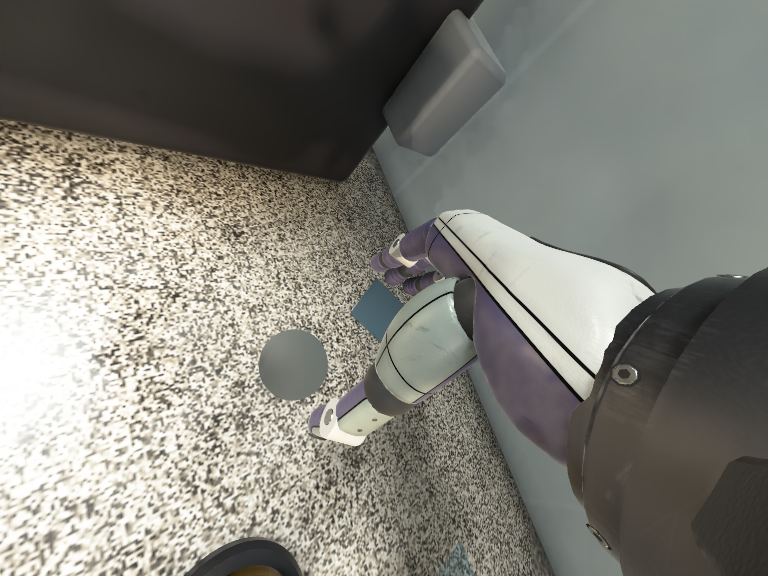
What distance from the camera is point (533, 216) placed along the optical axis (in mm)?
388

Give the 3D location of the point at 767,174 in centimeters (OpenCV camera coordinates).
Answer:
(35.2, -10.4, 24.7)

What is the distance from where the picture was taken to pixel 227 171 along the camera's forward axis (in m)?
0.36

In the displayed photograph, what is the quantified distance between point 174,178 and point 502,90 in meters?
0.46

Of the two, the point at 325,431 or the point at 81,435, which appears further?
the point at 81,435

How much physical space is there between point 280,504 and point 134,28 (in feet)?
1.36

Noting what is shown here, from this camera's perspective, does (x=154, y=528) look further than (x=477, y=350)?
Yes

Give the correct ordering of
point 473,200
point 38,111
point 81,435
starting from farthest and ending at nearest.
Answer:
point 473,200 → point 38,111 → point 81,435

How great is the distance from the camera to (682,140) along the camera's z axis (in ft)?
0.92

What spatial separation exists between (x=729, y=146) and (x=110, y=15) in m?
0.54

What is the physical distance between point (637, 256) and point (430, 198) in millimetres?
314

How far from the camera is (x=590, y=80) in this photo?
32.7 cm

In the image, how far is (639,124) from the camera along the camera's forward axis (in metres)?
0.30

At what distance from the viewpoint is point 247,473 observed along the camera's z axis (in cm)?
24.6

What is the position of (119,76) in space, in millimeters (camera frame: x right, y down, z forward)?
(-227, -181, 231)

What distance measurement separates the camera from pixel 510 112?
0.39 metres

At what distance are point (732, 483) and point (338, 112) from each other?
1.332ft

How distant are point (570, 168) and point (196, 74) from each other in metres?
0.43

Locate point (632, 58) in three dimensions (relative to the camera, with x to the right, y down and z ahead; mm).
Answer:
(277, -255, 300)

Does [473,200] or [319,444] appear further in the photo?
[473,200]

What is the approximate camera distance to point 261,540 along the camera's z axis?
0.23 meters

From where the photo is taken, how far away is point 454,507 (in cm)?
36.6

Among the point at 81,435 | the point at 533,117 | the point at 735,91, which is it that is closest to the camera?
the point at 81,435
